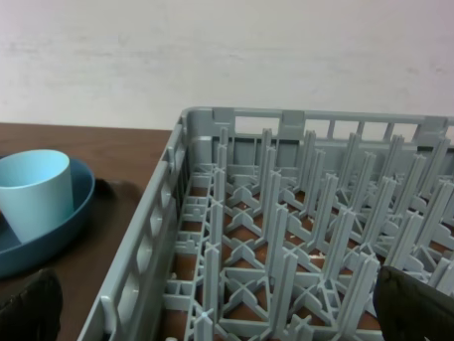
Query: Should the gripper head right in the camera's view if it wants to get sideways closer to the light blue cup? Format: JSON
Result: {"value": "no"}
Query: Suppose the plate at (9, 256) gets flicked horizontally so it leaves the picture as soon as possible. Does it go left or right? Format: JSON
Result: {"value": "left"}
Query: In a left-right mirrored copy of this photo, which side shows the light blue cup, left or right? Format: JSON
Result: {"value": "right"}
